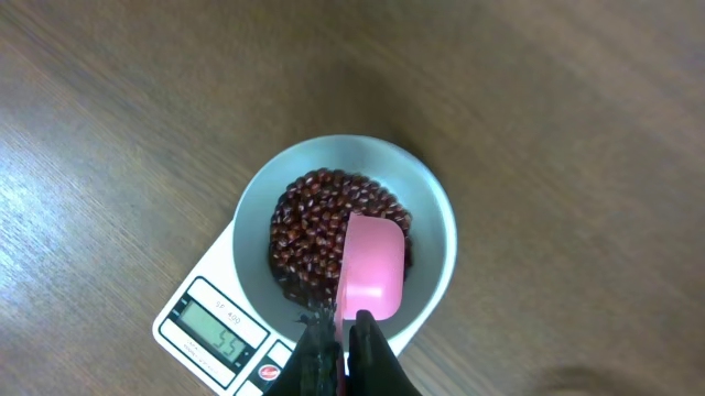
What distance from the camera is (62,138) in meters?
0.291

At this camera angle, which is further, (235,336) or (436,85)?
(436,85)

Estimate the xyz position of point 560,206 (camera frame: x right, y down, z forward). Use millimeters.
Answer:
(167, 7, 281)

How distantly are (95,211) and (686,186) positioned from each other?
1.554ft

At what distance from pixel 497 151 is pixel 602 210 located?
95 mm

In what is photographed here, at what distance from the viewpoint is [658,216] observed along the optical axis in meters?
0.280

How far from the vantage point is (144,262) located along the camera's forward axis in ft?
0.920

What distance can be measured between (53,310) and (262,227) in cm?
20.1

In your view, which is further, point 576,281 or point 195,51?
point 195,51

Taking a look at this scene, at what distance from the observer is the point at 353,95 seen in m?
0.292

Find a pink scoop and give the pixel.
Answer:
[372, 270]

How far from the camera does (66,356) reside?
0.900 feet

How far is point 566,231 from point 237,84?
0.290 m

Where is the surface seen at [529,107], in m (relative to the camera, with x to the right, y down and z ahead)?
(0.147, -0.074, 0.290)

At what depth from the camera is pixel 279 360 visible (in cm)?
25.2

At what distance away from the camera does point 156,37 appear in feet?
0.981

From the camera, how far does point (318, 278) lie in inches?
8.84

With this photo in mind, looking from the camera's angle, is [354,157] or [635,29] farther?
[635,29]
